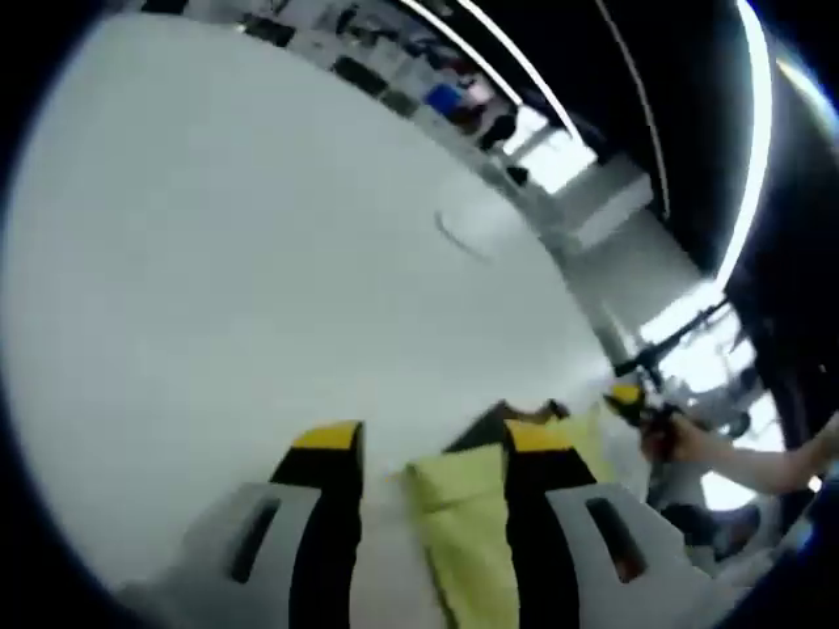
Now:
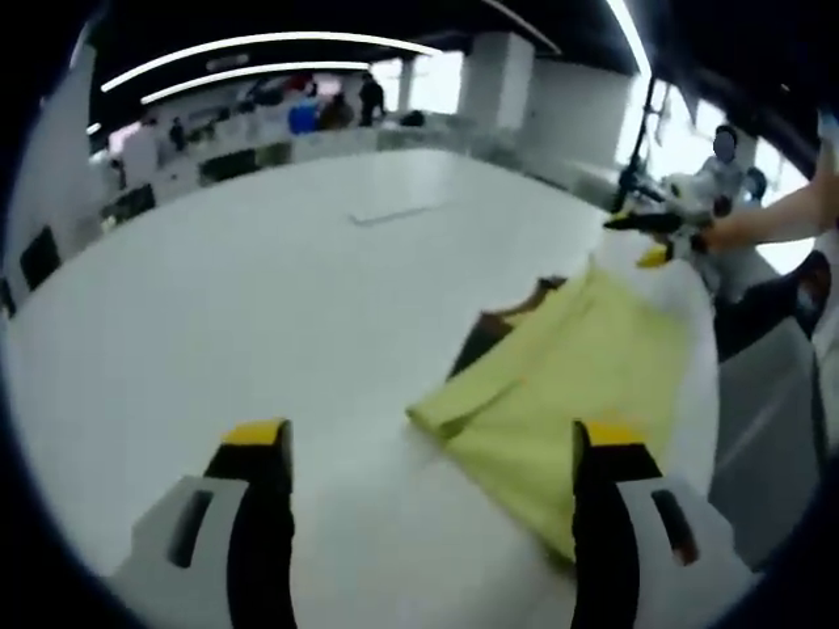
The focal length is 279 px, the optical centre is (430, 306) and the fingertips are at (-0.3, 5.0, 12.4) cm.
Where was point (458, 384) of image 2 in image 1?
[449, 462]
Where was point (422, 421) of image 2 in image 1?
[416, 483]
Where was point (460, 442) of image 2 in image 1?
[437, 521]
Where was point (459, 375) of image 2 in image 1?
[453, 454]
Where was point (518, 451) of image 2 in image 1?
[482, 553]
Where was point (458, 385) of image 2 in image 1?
[449, 464]
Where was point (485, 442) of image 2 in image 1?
[458, 532]
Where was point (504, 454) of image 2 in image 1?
[470, 549]
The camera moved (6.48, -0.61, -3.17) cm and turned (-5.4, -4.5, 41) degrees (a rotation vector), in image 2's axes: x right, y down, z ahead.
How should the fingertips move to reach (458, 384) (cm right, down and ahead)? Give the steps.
In image 1: (449, 462)
Lens distortion: too large to triangulate
Depth ≈ 20.4 cm
Right of the camera ≈ 2.1 cm
Down from the camera ≈ 5.9 cm
Offset = (right, down, depth) - fingertips = (2.1, 5.9, 20.4) - (-0.3, 5.0, 12.4) = (2.4, 0.9, 8.0) cm
Between the fingers? no
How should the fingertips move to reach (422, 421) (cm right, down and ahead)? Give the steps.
In image 1: (416, 483)
Lens distortion: too large to triangulate
Depth ≈ 17.7 cm
Right of the camera ≈ -0.5 cm
Down from the camera ≈ 7.7 cm
Offset = (right, down, depth) - fingertips = (-0.5, 7.7, 17.7) - (-0.3, 5.0, 12.4) = (-0.2, 2.7, 5.3) cm
Between the fingers? no
